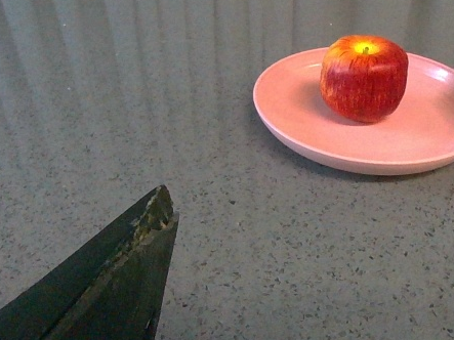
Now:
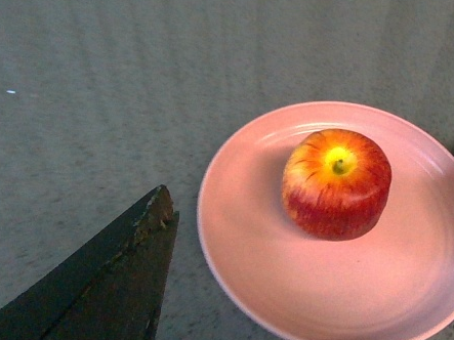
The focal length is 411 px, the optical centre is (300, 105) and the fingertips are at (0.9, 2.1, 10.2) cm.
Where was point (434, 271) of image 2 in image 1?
[450, 144]
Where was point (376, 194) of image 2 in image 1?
[396, 67]
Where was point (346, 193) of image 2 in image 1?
[372, 61]
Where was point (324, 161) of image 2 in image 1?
[353, 47]
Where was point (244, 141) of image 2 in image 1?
[287, 68]
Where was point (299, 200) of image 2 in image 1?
[335, 72]
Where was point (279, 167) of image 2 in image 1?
[316, 87]
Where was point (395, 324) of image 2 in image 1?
[419, 168]
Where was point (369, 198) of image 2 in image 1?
[390, 69]
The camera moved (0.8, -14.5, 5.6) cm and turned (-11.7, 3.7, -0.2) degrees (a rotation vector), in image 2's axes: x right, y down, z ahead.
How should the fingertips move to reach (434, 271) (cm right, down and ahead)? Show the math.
Same point in image 1: (450, 144)
Lens distortion: small
Without the rotation = (450, 144) rotated by (11.7, -3.7, 0.2) degrees = (421, 60)
Parallax in y = 60 − 271 = -211 px
Pixels from centre = 60 − 105 = -45 px
Depth = (focal length × move down − pixels from centre × move ahead) / parallax = (411 × (-14.5) − (-45) × 5.6) / (-211) = (-5959.5 − (-252)) / (-211) = -5707.5 / (-211) = 27.0 cm
Right of the camera ≈ 8.9 cm
Down from the camera ≈ 11.1 cm
Offset = (right, down, depth) − fingertips = (8.9, 11.1, 27.0) − (0.9, 2.1, 10.2) = (8.0, 9.0, 16.8) cm
Is that point where the fingertips would close? no
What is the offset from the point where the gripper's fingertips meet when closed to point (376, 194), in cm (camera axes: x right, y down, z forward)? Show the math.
Same point in image 1: (396, 67)
Lens distortion: small
Without the rotation = (396, 67) rotated by (11.7, -3.7, 0.2) degrees = (372, -19)
Parallax in y = -19 − 194 = -213 px
Pixels from centre = -19 − 105 = -124 px
Depth = (focal length × move down − pixels from centre × move ahead) / parallax = (411 × (-14.5) − (-124) × 5.6) / (-213) = (-5959.5 − (-694.4)) / (-213) = -5265.1 / (-213) = 24.7 cm
Right of the camera = (x − centre x) × depth / focal length = (376 − 300) × 24.7 / 411 = 4.6 cm
Down from the camera = (y − centre y) × depth / focal length = (194 − 105) × 24.7 / 411 = 5.3 cm
Offset = (right, down, depth) − fingertips = (4.6, 5.3, 24.7) − (0.9, 2.1, 10.2) = (3.7, 3.2, 14.5) cm
Is that point where the fingertips would close? no
